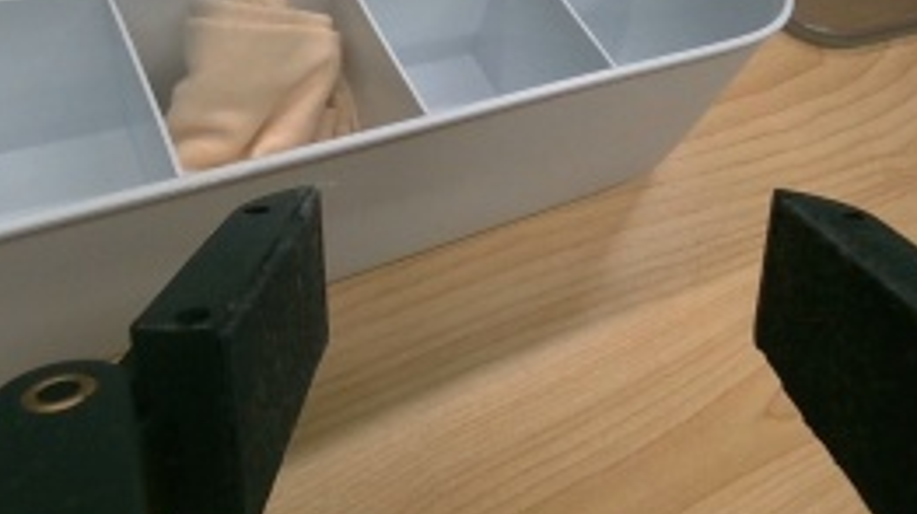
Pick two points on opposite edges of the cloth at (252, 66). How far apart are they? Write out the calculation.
True size ≈ 4.6 cm
Endpoints: (173, 87), (339, 45)
Apparent size = √((339 - 173)² + (87 - 45)²) = 171 px
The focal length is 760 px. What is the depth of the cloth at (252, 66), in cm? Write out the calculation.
Depth = focal length × true size / apparent size = 760 × 4.6 / 171 = 20.4 cm
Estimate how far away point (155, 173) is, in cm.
19.1
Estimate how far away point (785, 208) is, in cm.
9.4
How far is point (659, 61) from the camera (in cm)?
19.1
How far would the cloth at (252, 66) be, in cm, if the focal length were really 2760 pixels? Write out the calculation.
Depth = focal length × true size / apparent size = 2760 × 4.6 / 171 = 74.2 cm
